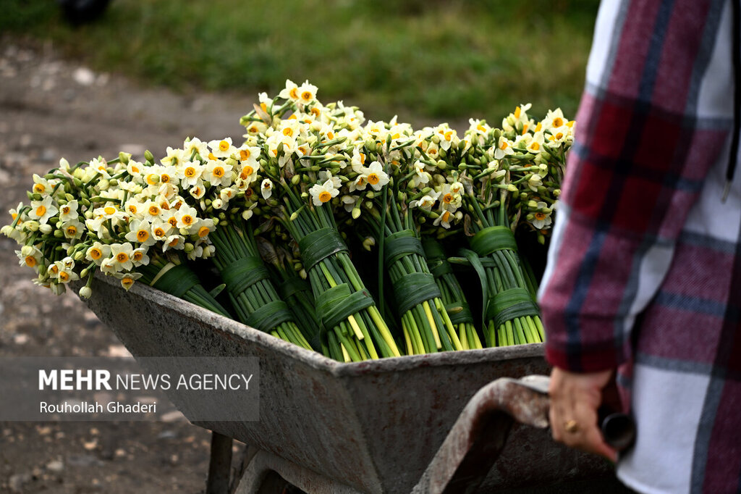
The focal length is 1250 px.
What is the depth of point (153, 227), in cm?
175.8
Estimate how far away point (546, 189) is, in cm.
189.5
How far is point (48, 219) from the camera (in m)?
1.871
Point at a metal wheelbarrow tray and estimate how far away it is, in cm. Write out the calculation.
Location: (346, 398)
Edge pixels: (87, 302), (606, 472)
Span in the image = √((606 - 87)² + (472 - 302)²) = 546 px
Actual span ≈ 72.0 cm
Depth = focal length × actual span / span in the image = 1250 × 72.0 / 546 = 164.8 cm
